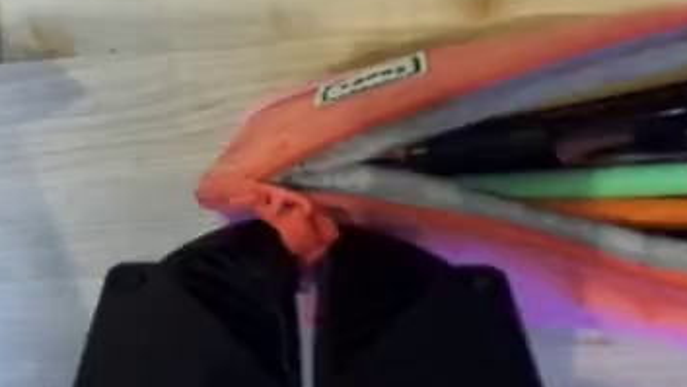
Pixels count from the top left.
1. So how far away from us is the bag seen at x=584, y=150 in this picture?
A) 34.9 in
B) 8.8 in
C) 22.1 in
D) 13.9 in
B
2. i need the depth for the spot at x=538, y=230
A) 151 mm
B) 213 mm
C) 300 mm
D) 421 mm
B
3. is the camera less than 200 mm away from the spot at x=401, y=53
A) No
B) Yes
A
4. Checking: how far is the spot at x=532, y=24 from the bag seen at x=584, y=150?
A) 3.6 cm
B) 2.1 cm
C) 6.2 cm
C
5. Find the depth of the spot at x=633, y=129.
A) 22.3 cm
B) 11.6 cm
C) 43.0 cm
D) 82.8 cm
A
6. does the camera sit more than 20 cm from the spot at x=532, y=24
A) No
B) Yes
B
